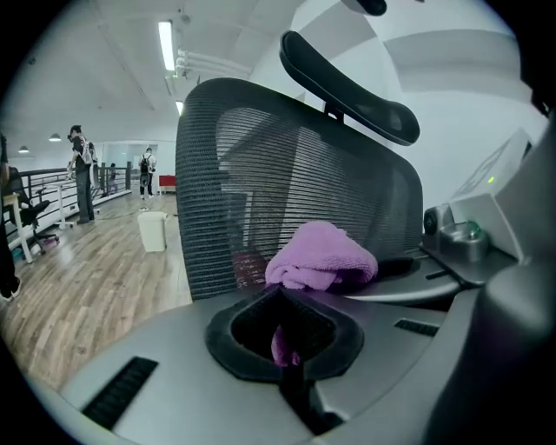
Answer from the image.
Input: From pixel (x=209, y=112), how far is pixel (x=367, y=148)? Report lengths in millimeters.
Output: Around 284 mm
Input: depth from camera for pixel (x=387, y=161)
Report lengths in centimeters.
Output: Around 24.1 cm
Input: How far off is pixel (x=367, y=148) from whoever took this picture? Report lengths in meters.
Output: Around 0.217 m
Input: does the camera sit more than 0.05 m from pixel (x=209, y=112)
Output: Yes
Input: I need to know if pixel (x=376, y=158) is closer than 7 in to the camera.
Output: No
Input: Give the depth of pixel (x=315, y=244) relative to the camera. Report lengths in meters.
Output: Around 0.105 m
